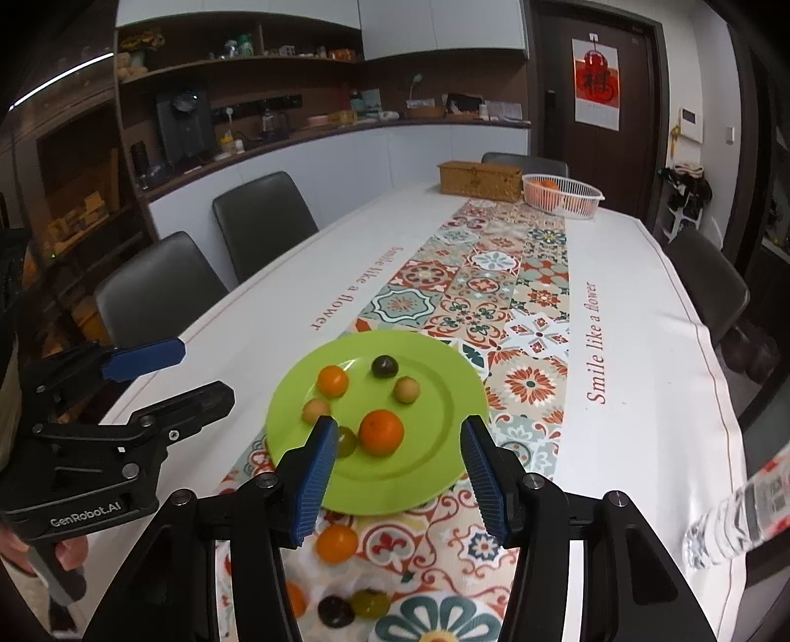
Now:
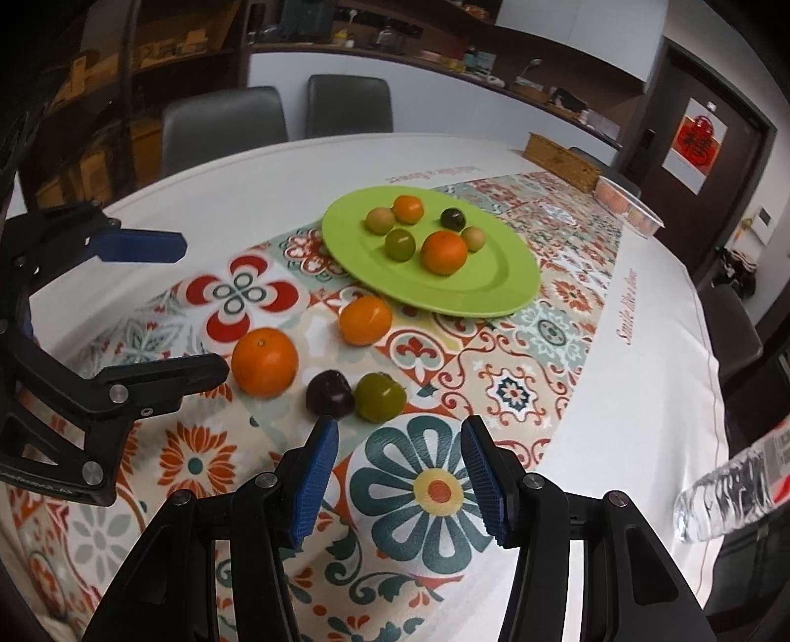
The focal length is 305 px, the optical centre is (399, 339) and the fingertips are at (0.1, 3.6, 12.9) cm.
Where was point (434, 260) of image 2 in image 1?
[374, 446]
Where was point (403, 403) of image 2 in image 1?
[390, 598]
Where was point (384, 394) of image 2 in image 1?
[371, 604]
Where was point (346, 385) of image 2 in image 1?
[342, 606]
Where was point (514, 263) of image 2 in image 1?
[457, 393]
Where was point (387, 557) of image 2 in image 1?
out of view
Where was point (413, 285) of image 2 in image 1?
[364, 486]
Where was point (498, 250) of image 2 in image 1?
[439, 380]
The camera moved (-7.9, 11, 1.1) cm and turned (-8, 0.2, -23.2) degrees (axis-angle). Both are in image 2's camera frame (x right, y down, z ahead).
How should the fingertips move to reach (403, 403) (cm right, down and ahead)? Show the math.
Same point in image 1: (390, 598)
Lens distortion: too large to triangulate
Estimated depth ≈ 16.3 cm
Right of the camera = (x - centre x) * depth / focal length = (403 - 399) * 16.3 / 305 = 0.2 cm
Down from the camera = (y - centre y) * depth / focal length = (403 - 339) * 16.3 / 305 = 3.4 cm
From the fingertips = (right, down, depth) - fingertips = (0.2, 3.4, 16.3) - (0.1, 3.6, 12.9) = (0.1, -0.2, 3.4) cm
Between the fingers? no
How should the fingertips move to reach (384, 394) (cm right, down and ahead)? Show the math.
Same point in image 1: (371, 604)
Lens distortion: too large to triangulate
Estimated depth ≈ 15.9 cm
Right of the camera = (x - centre x) * depth / focal length = (384 - 399) * 15.9 / 305 = -0.8 cm
Down from the camera = (y - centre y) * depth / focal length = (394 - 339) * 15.9 / 305 = 2.9 cm
From the fingertips = (right, down, depth) - fingertips = (-0.8, 2.9, 15.9) - (0.1, 3.6, 12.9) = (-0.9, -0.7, 3.0) cm
Between the fingers? no
